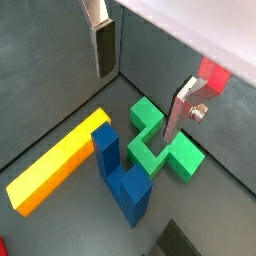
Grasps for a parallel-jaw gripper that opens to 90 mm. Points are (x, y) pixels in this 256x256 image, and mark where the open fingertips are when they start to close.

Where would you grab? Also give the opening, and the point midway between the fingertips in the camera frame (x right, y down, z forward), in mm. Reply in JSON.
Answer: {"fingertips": [[88, 175], [135, 152]], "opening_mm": 77, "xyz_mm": [-18, 39, 241]}

